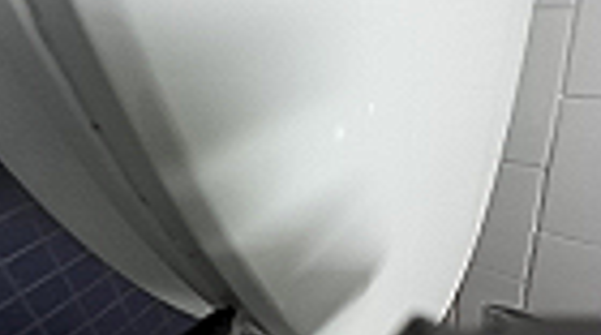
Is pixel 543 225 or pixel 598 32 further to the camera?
pixel 543 225

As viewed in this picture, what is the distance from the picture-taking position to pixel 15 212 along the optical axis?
0.469 m

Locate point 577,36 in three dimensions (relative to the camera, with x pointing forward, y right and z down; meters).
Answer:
(0.361, 0.253, -0.120)

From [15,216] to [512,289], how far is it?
2.106 ft

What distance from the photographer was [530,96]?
1.331 ft

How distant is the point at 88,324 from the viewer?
1.850 feet

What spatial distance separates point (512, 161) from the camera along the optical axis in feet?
1.455

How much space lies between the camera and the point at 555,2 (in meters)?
0.360

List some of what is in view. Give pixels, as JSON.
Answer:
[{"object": "lid", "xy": [341, 139]}]

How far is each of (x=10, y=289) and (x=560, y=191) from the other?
2.179 ft

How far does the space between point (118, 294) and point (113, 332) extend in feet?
0.207

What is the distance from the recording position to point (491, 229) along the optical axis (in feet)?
1.619

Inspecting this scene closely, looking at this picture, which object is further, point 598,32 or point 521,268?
point 521,268

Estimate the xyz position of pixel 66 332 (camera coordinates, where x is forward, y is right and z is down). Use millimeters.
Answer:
(539, -337, 238)

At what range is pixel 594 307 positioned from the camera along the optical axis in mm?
455

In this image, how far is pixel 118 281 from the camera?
59.1 centimetres

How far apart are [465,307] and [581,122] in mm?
306

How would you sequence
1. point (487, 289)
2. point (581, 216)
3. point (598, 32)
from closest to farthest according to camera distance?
point (598, 32)
point (581, 216)
point (487, 289)
